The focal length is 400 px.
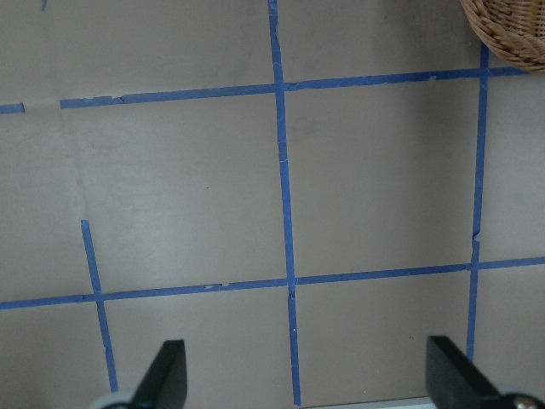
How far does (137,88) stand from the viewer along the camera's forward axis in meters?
0.45

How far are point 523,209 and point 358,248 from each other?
213 millimetres

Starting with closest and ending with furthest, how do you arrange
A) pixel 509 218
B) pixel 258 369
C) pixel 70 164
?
1. pixel 70 164
2. pixel 509 218
3. pixel 258 369

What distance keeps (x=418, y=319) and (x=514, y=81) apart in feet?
1.04

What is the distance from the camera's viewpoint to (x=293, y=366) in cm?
54.0

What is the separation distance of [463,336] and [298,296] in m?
0.23

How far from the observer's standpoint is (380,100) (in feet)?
1.51

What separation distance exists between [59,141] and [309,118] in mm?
292

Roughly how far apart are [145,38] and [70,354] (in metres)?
0.41

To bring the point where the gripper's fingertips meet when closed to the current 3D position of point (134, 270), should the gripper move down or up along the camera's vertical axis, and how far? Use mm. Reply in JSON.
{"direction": "down", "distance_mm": 26}

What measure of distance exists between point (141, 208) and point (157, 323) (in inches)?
6.11

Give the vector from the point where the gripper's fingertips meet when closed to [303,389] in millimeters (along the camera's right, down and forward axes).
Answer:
(29, 199, 388)

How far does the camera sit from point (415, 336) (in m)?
0.53

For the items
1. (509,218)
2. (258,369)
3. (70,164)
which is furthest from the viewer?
(258,369)

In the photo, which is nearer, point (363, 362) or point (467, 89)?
point (467, 89)

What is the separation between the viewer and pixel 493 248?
1.668ft

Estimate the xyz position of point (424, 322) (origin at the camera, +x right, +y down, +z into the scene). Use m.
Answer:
(0.201, 0.158, 0.530)

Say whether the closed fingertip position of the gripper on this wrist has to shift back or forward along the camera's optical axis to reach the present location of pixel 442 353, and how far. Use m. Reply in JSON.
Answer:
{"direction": "back", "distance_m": 0.029}

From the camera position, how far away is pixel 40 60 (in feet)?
1.44

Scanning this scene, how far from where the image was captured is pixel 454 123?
0.47m

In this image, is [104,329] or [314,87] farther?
[104,329]

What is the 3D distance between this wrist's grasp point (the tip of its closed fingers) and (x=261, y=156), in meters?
0.33

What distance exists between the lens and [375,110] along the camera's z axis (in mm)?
462

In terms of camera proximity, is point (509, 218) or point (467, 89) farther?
point (509, 218)

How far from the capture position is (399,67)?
1.482 feet

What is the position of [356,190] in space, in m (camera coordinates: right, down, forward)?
(0.100, -0.017, 0.484)

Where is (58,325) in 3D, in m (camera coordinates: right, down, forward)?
(-0.281, 0.158, 0.514)
